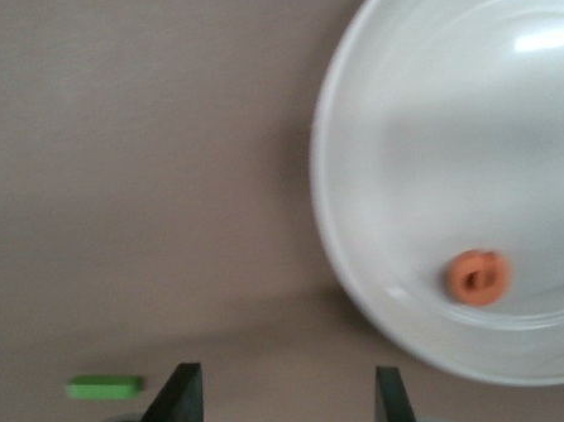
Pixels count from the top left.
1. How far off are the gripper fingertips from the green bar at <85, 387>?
12.7 cm
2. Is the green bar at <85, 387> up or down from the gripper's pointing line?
down
